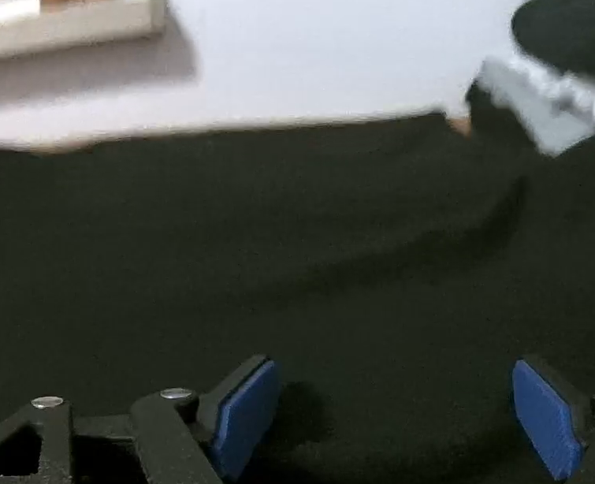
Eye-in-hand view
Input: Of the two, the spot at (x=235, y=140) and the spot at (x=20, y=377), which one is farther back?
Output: the spot at (x=235, y=140)
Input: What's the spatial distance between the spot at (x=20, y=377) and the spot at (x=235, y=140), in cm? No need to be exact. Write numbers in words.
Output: twenty-six centimetres
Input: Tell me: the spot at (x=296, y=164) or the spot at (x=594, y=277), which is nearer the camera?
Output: the spot at (x=594, y=277)
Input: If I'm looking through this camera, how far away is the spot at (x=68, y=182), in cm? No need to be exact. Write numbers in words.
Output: thirty-five centimetres
